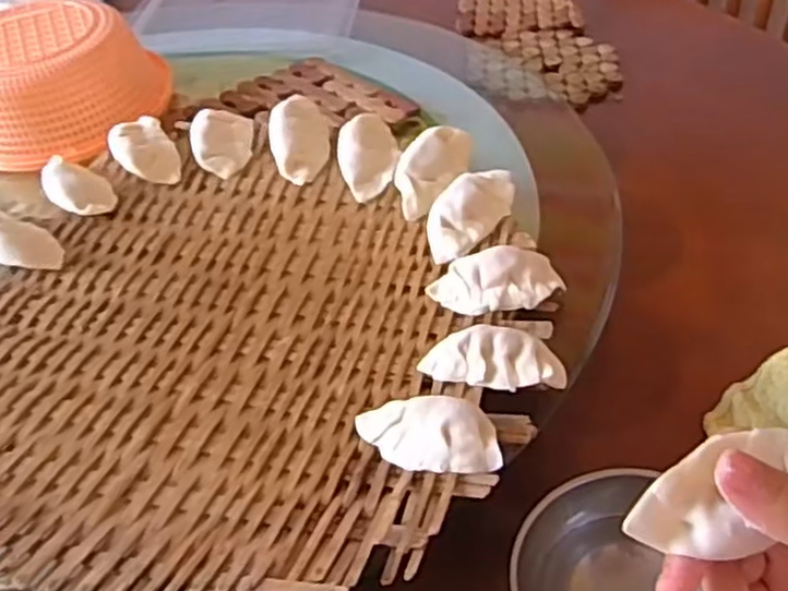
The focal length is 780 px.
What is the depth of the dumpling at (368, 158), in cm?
53.2
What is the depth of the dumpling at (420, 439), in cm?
37.1
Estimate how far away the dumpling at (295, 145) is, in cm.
54.7
